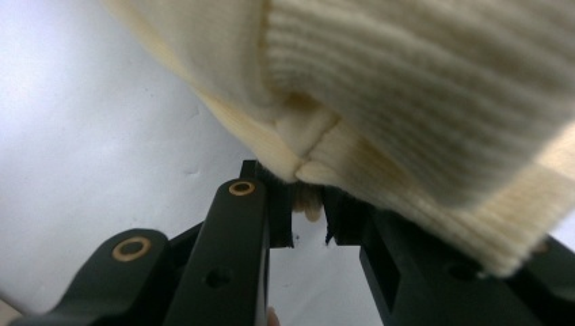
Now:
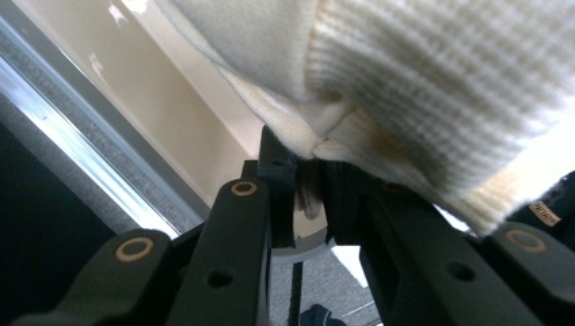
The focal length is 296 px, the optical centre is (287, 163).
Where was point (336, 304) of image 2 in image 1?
out of view
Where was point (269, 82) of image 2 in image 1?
moved
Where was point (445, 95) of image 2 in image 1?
moved
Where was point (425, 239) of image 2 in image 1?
on the gripper
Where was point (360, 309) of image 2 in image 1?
out of view
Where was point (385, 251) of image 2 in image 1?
on the gripper
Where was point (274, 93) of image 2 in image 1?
moved
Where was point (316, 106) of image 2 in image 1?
moved
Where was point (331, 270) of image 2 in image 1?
out of view
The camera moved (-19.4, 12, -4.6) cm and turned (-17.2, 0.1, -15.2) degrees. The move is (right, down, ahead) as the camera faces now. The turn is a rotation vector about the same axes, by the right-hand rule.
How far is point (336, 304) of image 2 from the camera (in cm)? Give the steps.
In image 1: out of view, so can't triangulate
Estimated depth ≈ 110.0 cm
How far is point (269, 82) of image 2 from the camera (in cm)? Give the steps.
In image 1: it moved, so can't triangulate
Estimated depth ≈ 7.8 cm
